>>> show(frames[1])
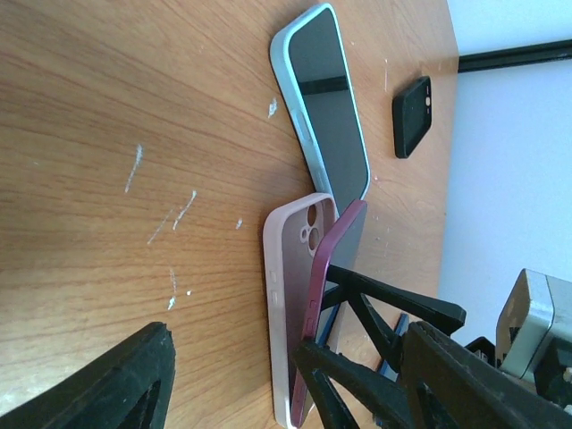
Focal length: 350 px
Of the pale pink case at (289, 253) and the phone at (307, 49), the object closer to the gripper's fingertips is the pale pink case.
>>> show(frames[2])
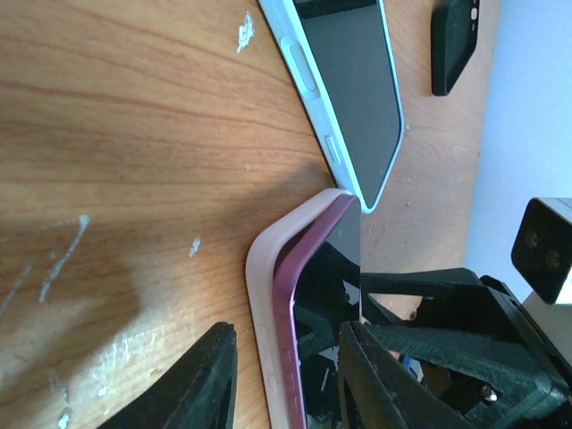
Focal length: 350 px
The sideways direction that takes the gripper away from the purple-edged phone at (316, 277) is left.
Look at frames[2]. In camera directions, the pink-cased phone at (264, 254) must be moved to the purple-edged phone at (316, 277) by 1.8 centimeters right, 0.9 centimeters down and 0.7 centimeters forward.
